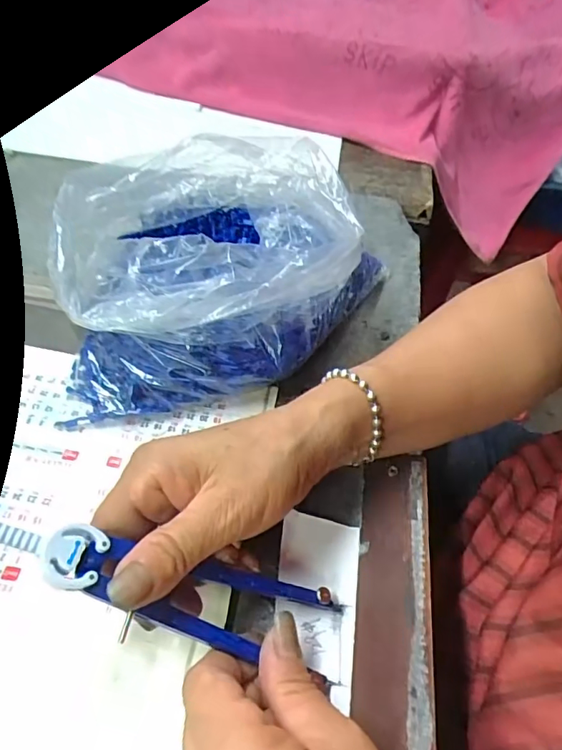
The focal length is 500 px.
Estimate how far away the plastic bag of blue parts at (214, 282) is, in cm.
34.8
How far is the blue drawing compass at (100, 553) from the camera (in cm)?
21.9
